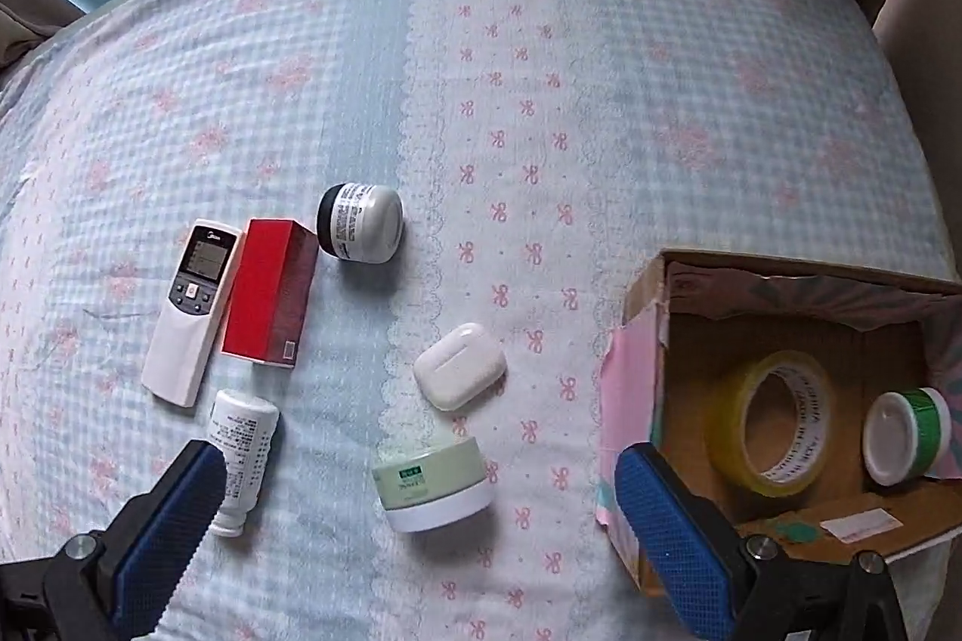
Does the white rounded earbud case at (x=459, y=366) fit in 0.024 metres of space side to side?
no

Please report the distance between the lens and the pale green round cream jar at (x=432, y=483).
Looks like 0.246 metres.

